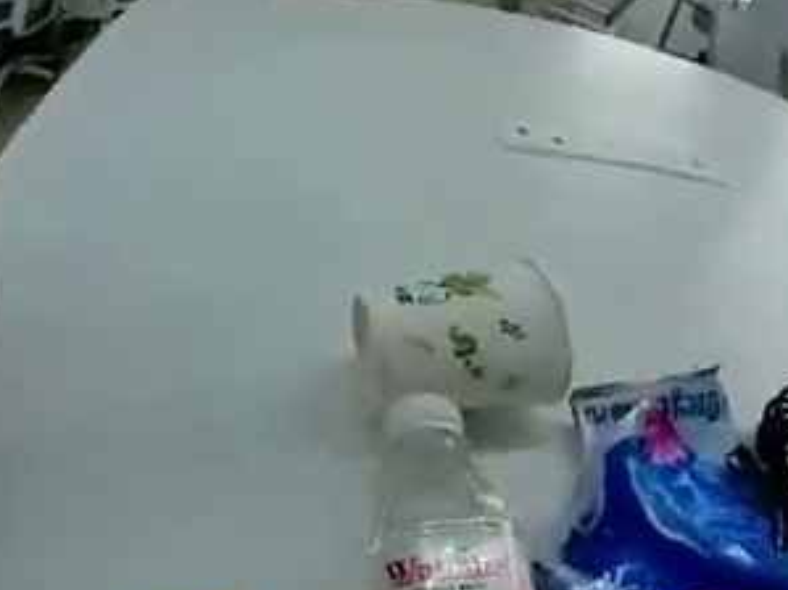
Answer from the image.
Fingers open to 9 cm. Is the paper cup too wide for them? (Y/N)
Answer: N
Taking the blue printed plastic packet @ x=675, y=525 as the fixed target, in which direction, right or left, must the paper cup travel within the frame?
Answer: right
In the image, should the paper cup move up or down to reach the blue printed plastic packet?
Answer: down
